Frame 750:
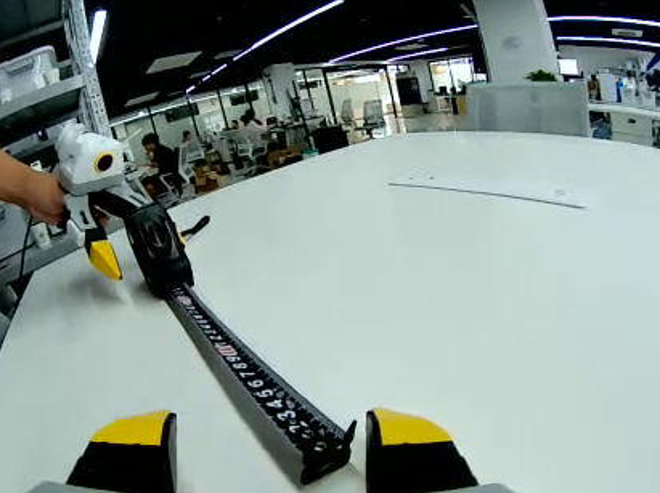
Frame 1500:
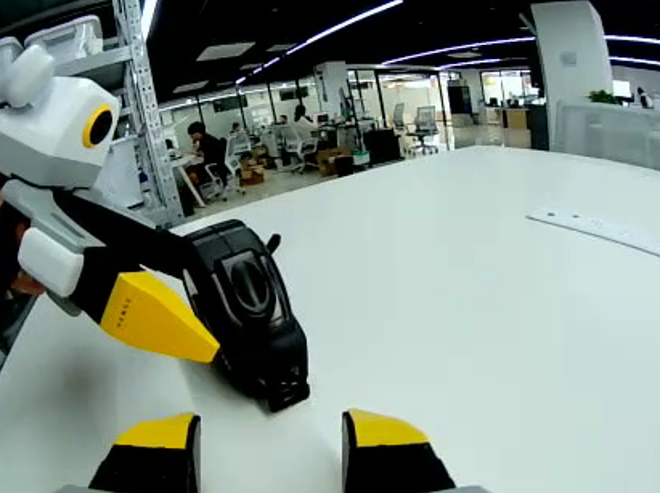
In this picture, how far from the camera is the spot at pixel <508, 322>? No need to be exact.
Roughly 0.2 m.
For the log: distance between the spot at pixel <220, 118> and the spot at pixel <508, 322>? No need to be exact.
Around 5.7 m, point to point.
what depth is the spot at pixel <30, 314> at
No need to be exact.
About 0.3 m.
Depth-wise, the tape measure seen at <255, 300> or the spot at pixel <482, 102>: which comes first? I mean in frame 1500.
That's the tape measure seen at <255, 300>.
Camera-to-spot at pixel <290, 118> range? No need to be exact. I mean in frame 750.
Around 5.2 m.
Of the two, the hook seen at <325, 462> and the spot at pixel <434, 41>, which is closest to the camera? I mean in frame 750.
The hook seen at <325, 462>, by the look of it.
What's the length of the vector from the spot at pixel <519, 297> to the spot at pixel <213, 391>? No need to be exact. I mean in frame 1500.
approx 0.2 m
